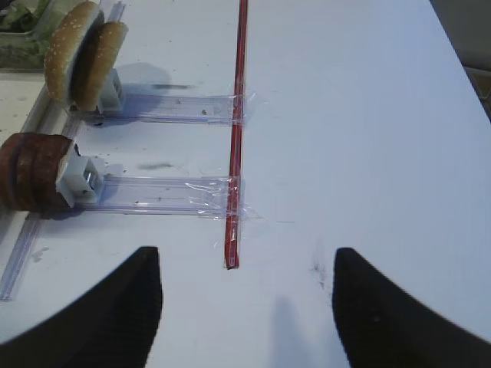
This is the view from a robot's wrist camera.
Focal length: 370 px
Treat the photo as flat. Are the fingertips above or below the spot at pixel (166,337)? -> above
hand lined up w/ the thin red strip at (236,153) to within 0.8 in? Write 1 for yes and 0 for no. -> 0
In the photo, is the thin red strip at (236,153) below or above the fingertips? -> above
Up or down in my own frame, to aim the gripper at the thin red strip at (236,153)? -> down
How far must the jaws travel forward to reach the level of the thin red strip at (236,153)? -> 9.8 in
